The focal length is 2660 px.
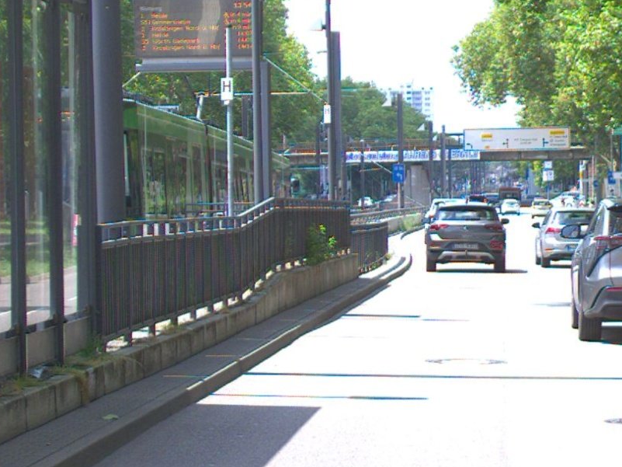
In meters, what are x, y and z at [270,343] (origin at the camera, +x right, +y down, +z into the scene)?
(-0.39, 1.05, 25.68)

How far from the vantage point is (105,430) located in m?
16.1

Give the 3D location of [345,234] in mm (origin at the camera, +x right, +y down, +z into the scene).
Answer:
(541, 11, 41795)

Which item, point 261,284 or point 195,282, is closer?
point 195,282

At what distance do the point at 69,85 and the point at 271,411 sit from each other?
2.86 m

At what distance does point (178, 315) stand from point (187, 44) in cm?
1303

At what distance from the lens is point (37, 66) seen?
16.5 m

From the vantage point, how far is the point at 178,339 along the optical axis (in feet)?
70.6

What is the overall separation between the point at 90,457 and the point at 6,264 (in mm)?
1521

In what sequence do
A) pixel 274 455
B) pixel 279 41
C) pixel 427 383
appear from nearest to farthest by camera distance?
pixel 274 455 < pixel 427 383 < pixel 279 41

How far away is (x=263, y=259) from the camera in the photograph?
29.3 meters

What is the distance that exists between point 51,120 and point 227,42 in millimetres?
18012

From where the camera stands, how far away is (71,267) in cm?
1788

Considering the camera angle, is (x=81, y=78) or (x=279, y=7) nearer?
(x=81, y=78)

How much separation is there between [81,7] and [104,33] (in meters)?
1.10

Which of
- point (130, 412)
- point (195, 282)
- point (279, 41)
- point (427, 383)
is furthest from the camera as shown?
point (279, 41)

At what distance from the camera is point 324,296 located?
1417 inches

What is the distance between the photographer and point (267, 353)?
24.2 meters

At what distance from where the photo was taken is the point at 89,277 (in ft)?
59.9

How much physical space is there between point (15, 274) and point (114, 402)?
2.46 meters

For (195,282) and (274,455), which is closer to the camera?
(274,455)

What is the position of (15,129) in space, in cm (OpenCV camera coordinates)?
(-185, -65, 1678)

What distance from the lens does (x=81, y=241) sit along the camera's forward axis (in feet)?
59.0
